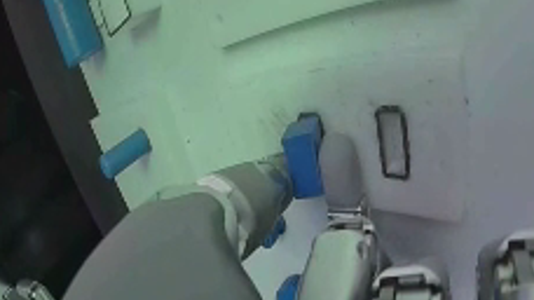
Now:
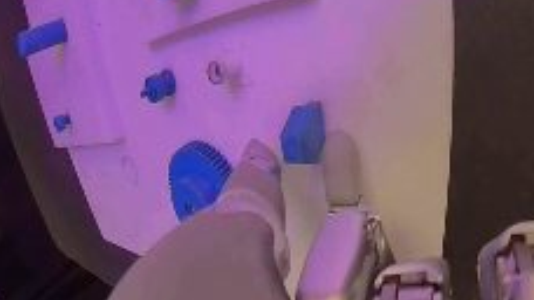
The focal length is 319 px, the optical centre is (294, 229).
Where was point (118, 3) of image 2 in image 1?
[213, 132]
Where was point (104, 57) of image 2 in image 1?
[196, 172]
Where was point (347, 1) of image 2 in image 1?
[491, 226]
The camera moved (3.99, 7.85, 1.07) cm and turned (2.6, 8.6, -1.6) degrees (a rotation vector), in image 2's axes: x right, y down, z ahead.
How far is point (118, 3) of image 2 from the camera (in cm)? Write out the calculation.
Match in image 1: (213, 132)
Lens distortion: too large to triangulate
Estimated depth ~ 17.2 cm
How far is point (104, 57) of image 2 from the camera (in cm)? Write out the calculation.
Match in image 1: (196, 172)
Lens distortion: too large to triangulate
Estimated depth ~ 20.3 cm
